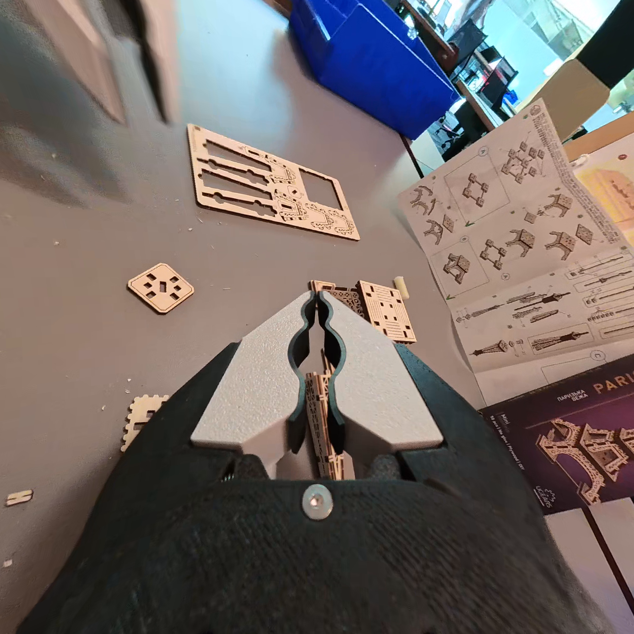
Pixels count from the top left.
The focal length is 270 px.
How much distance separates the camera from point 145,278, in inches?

5.9

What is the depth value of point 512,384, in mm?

279

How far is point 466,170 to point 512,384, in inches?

9.8

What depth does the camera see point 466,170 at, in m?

0.317

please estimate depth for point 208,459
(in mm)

60

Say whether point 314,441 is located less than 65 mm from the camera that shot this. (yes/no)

no

